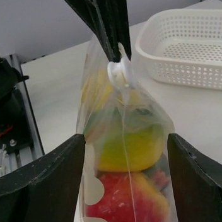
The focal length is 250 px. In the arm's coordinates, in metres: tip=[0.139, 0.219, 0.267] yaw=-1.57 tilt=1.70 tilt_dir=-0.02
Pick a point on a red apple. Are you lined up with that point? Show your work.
Red apple: at (127, 205)
Spot straight below the gripper: (130, 168)
Offset right in the image ≈ -0.005 m
Offset up in the image ≈ -0.016 m
Image right, in the arm's axes = (cos(yaw), sin(yaw)) = (cos(-1.57), sin(-1.57)) = (0.001, -1.000)
Image up, in the arm's axes = (-sin(yaw), cos(yaw)) = (1.000, 0.001)
Move = offset right × image right + offset up × image up = -0.005 × (0.001, -1.000) + (-0.016) × (1.000, 0.001) = (-0.016, 0.005) m
New position = tip + move = (0.139, 0.219) + (-0.016, 0.005) = (0.123, 0.224) m
Length of the move = √((-0.016)² + 0.005²) = 0.017 m
Lined up (within 0.02 m)? 0.017 < 0.02, so yes
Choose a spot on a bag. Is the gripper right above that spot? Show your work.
Bag: at (126, 173)
Spot straight below the gripper: (130, 168)
Offset right in the image ≈ -0.004 m
Offset up in the image ≈ -0.001 m
Image right, in the arm's axes = (cos(yaw), sin(yaw)) = (cos(-1.57), sin(-1.57)) = (0.001, -1.000)
Image up, in the arm's axes = (-sin(yaw), cos(yaw)) = (1.000, 0.001)
Move = offset right × image right + offset up × image up = -0.004 × (0.001, -1.000) + (-0.001) × (1.000, 0.001) = (-0.001, 0.004) m
New position = tip + move = (0.139, 0.219) + (-0.001, 0.004) = (0.138, 0.223) m
Length of the move = √((-0.001)² + 0.004²) = 0.004 m
Lined up (within 0.02 m)? 0.004 < 0.02, so yes
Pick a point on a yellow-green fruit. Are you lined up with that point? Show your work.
Yellow-green fruit: at (122, 144)
Spot straight below the gripper: (130, 168)
Offset right in the image ≈ -0.004 m
Offset up in the image ≈ 0.010 m
Image right, in the arm's axes = (cos(yaw), sin(yaw)) = (cos(-1.57), sin(-1.57)) = (0.001, -1.000)
Image up, in the arm's axes = (-sin(yaw), cos(yaw)) = (1.000, 0.001)
Move = offset right × image right + offset up × image up = -0.004 × (0.001, -1.000) + 0.010 × (1.000, 0.001) = (0.010, 0.004) m
New position = tip + move = (0.139, 0.219) + (0.010, 0.004) = (0.149, 0.223) m
Length of the move = √(0.010² + 0.004²) = 0.011 m
Lined up (within 0.02 m)? 0.011 < 0.02, so yes
